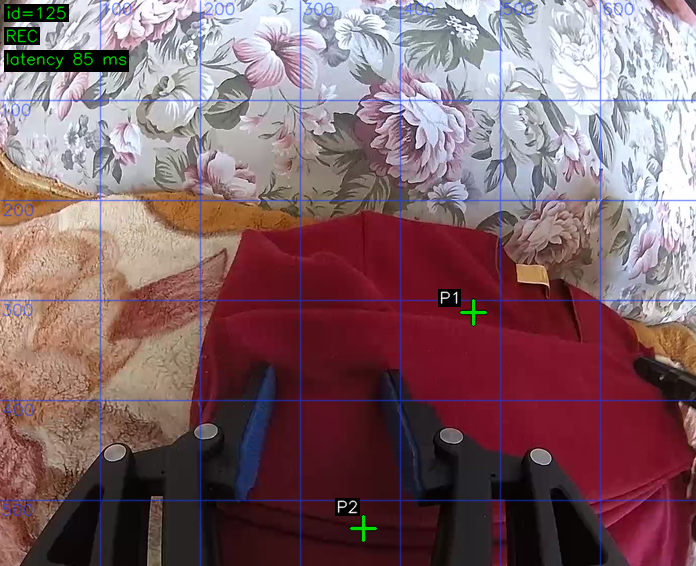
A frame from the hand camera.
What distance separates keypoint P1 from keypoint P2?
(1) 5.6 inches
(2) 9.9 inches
1
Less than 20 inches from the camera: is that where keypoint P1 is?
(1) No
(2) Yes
2
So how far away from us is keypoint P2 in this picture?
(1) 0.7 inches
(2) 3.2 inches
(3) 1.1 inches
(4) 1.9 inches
2
